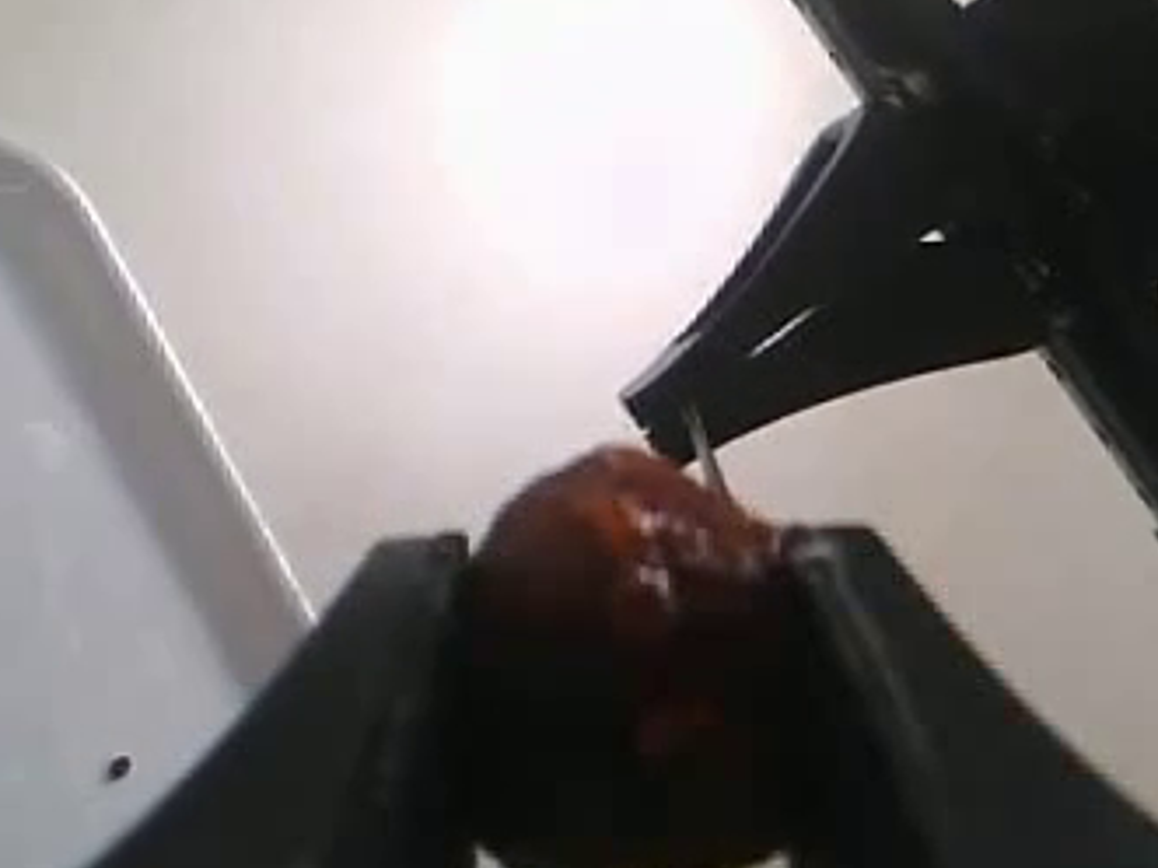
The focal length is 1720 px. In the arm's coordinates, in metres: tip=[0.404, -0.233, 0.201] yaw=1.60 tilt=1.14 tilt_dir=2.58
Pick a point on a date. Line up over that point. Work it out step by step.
Date: pixel (631, 712)
Spot straight below the gripper: (630, 657)
Gap right in the image ≈ -0.009 m
Gap up in the image ≈ -0.006 m
Image right, in the arm's axes = (cos(yaw), sin(yaw)) = (cos(1.60), sin(1.60)) = (-0.029, 1.000)
Image up, in the arm's axes = (-sin(yaw), cos(yaw)) = (-1.000, -0.029)
Move = gap right × image right + gap up × image up = -0.009 × (-0.029, 1.000) + (-0.006) × (-1.000, -0.029) = (0.006, -0.009) m
New position = tip + move = (0.404, -0.233) + (0.006, -0.009) = (0.410, -0.242) m
Distance to move = √(0.006² + (-0.009)²) = 0.011 m
Lined up before the move (within 0.02 m)? 0.011 < 0.02, so yes
